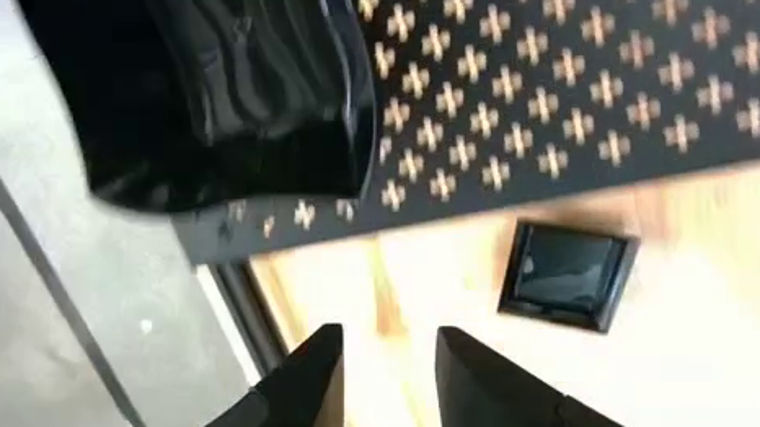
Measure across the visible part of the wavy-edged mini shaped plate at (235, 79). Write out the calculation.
Physical size ≈ 8.9 cm
Edge pixels: (61, 88), (372, 88)
Size in pixels = 372 - 61 = 311 px
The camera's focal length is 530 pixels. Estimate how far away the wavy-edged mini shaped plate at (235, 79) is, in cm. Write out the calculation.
Depth = focal length × physical size / size in pixels = 530 × 8.9 / 311 = 15.2 cm
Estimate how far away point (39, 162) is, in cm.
143.7
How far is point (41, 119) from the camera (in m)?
1.38
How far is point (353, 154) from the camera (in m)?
0.17
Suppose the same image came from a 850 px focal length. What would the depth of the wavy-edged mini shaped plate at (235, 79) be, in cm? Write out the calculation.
Depth = focal length × physical size / size in pixels = 850 × 8.9 / 311 = 24.3 cm
